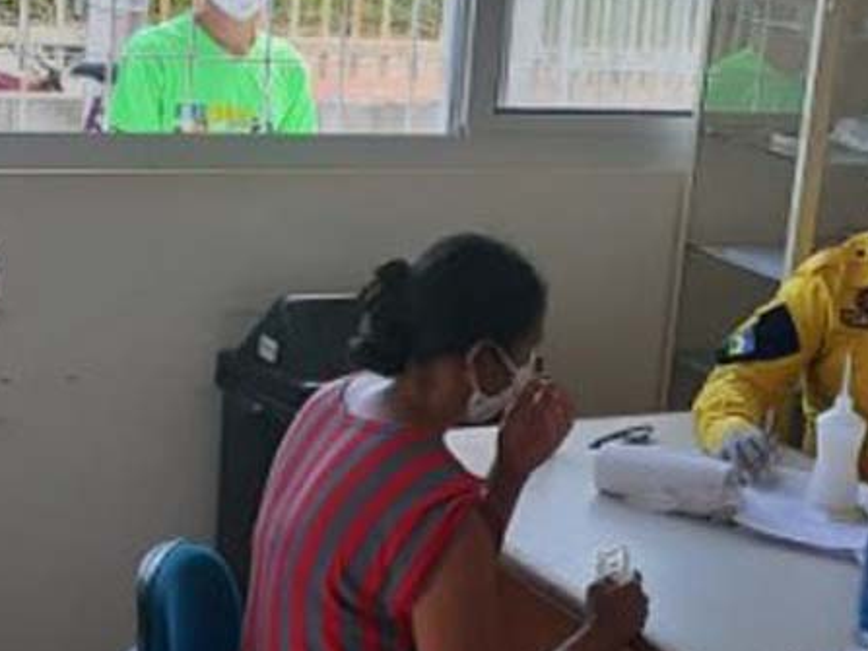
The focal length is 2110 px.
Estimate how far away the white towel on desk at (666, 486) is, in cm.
283.0
